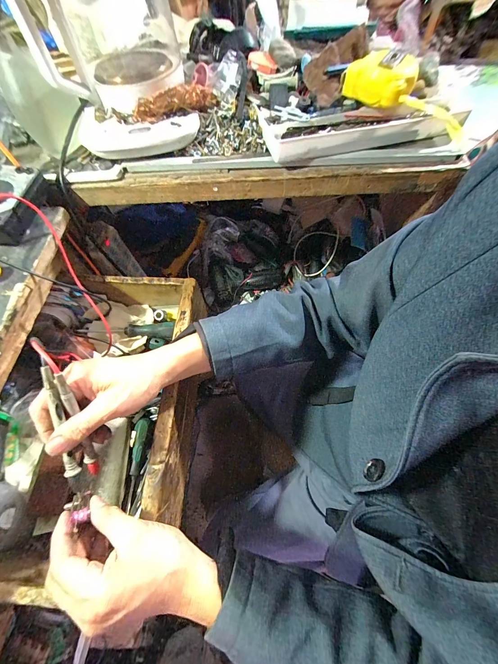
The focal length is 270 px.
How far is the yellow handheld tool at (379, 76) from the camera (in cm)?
36.2
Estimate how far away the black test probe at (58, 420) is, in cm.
26.1
